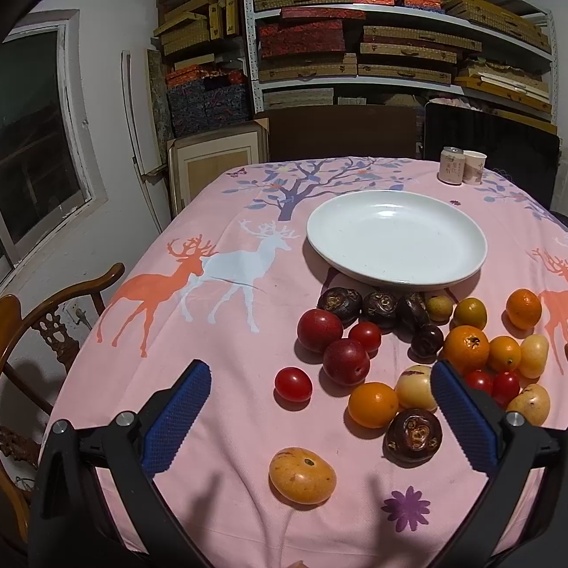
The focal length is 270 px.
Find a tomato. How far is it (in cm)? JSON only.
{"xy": [293, 385], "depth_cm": 20.0}
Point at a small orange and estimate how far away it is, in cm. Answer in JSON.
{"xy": [524, 306], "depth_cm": 23.1}
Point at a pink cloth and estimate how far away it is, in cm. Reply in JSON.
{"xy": [215, 488], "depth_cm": 14.6}
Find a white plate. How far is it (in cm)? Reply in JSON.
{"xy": [405, 239], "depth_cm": 38.3}
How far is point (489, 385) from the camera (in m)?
0.18
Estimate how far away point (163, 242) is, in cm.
41.2
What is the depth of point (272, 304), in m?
0.30
